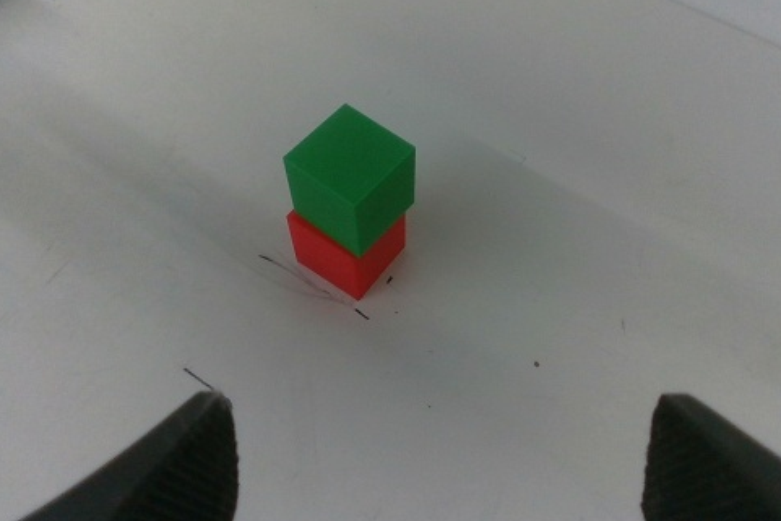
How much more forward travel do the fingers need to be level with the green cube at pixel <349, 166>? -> 0.264 m.
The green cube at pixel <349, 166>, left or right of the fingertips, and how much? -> 0.035 m left.
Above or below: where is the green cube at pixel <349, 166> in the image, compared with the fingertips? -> Above.
